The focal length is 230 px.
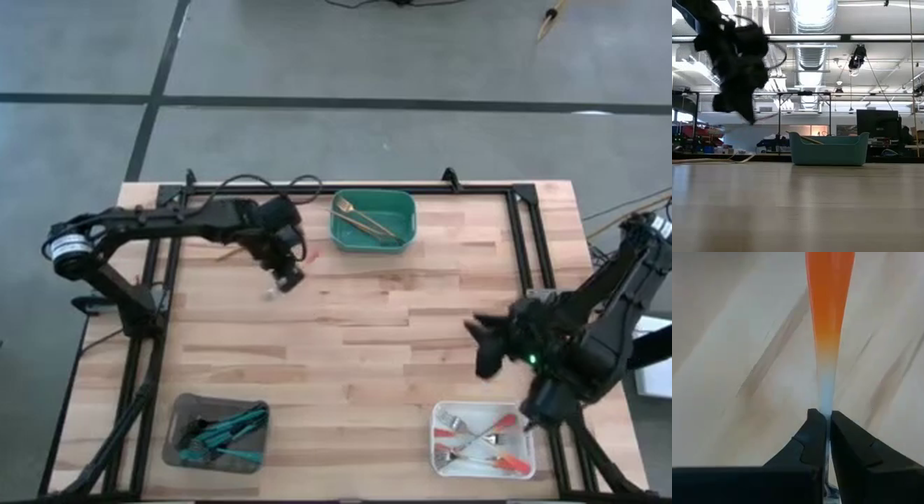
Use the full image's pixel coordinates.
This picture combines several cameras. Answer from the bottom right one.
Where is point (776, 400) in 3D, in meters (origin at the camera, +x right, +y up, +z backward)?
(-0.018, -0.019, -0.189)

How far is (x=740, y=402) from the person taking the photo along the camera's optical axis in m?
0.180

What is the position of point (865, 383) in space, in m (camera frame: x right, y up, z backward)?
(0.064, -0.005, -0.214)

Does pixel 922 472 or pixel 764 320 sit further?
pixel 764 320

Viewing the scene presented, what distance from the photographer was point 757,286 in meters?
0.184

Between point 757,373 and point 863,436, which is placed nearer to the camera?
point 863,436

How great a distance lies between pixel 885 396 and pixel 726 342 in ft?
0.511

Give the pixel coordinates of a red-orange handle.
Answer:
[827, 301]

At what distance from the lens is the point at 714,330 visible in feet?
0.571

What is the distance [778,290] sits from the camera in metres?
0.189

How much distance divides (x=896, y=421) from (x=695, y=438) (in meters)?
0.184

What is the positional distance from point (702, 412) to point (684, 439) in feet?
0.075

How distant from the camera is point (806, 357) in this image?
196mm

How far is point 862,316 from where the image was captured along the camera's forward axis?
212 millimetres

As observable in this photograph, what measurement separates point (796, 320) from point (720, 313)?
0.200ft

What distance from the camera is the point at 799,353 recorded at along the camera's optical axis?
194 millimetres

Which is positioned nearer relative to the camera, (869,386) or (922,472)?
(922,472)

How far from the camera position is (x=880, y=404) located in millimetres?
219
